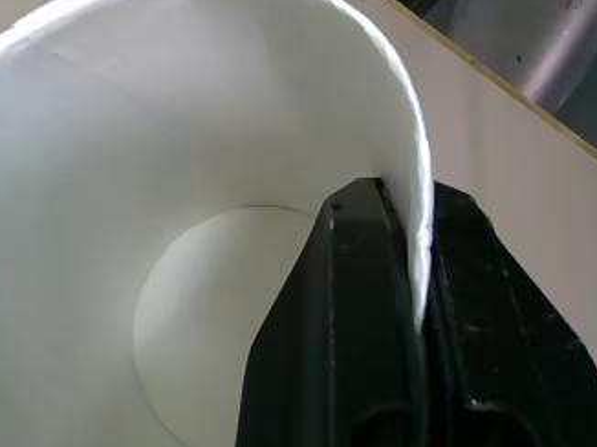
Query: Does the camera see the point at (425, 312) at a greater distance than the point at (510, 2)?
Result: No
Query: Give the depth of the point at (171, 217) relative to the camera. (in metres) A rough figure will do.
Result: 0.14
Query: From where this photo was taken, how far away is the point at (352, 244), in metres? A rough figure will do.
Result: 0.07
